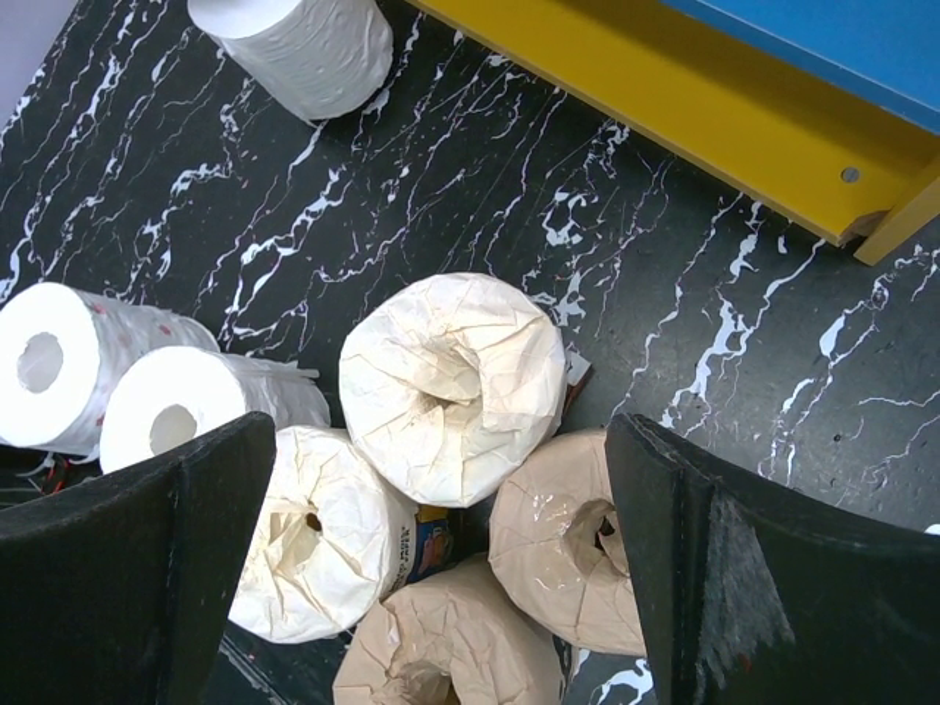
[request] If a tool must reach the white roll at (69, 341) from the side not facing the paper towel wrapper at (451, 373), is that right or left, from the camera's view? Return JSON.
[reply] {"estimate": "left"}
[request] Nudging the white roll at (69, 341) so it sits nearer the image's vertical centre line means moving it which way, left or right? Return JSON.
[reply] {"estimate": "right"}
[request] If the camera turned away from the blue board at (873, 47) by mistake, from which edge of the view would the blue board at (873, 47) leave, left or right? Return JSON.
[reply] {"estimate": "right"}
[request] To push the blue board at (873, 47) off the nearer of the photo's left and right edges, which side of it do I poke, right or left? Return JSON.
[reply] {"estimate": "left"}
